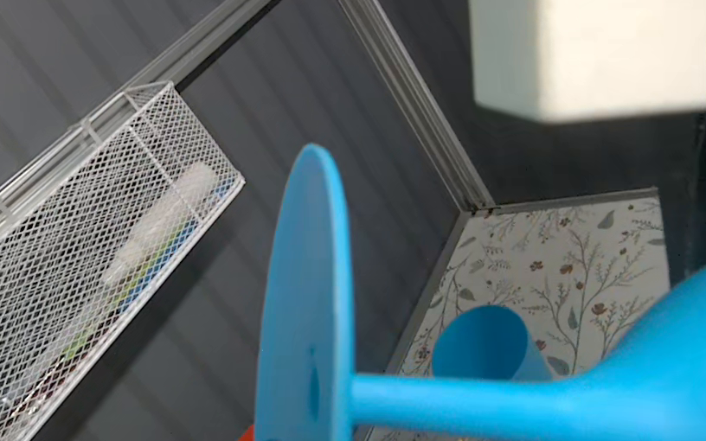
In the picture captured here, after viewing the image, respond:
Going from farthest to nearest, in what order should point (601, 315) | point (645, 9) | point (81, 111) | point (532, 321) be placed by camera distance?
1. point (532, 321)
2. point (601, 315)
3. point (81, 111)
4. point (645, 9)

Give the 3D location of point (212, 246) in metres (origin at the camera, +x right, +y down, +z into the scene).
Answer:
(-0.155, 0.024, 0.631)

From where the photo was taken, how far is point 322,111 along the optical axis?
0.767 metres

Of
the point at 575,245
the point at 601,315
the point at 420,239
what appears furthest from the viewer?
the point at 420,239

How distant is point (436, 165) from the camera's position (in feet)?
3.071

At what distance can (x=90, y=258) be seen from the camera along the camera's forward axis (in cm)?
44.9

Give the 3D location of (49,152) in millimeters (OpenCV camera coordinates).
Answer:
(-268, -56, 490)

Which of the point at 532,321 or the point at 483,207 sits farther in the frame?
the point at 483,207

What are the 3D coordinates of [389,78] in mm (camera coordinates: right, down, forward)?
(53, -202, 864)

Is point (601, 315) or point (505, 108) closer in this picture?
point (505, 108)

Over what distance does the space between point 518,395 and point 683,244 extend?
0.353 ft

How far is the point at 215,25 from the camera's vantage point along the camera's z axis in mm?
629

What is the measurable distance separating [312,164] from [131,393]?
1.725ft

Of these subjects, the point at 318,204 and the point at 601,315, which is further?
the point at 601,315

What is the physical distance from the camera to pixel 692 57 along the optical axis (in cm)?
8.1

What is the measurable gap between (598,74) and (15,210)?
0.501m

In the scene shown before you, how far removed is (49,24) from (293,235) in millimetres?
519

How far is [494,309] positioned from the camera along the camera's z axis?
508mm

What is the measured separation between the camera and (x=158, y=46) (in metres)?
0.594

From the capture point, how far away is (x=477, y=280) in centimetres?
80.5

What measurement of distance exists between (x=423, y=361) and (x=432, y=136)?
32.4 centimetres

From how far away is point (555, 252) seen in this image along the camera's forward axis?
764 mm

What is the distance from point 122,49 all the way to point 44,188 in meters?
0.160
